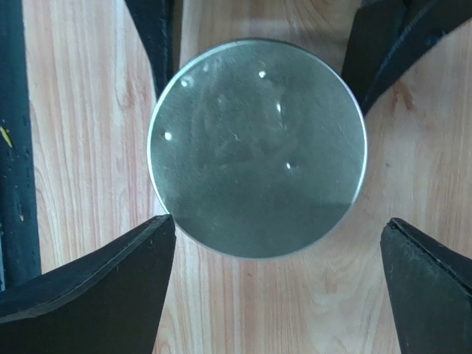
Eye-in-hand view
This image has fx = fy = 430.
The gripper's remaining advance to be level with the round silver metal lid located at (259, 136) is 3.0 cm.
